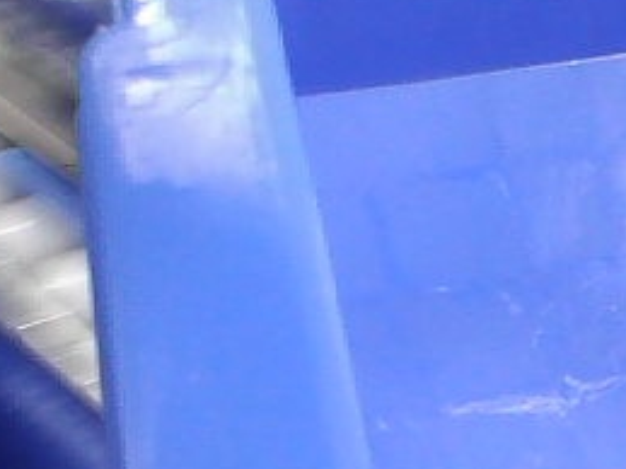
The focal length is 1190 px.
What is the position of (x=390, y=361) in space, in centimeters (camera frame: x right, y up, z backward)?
(1.9, -3.1, -29.8)

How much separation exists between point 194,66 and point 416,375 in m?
0.196

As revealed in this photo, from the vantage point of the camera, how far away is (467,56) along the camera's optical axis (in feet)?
1.052

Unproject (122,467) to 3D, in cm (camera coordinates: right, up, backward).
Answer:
(-1.6, -2.0, -10.1)

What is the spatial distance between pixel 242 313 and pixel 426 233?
0.684 feet

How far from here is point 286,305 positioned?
0.364 feet

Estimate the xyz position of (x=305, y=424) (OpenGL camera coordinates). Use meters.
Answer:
(-0.001, -0.016, -0.104)

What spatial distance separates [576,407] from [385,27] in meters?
0.105

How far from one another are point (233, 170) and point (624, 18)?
23.3 centimetres

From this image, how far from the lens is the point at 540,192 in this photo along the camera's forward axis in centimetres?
31.9

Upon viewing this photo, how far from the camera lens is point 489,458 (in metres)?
0.281

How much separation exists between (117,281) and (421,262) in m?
0.204

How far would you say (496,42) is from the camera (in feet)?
1.030

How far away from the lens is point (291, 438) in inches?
4.06

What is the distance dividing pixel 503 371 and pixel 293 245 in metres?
0.191

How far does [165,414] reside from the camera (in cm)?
10.4

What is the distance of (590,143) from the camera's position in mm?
328

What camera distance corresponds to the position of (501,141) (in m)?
0.329
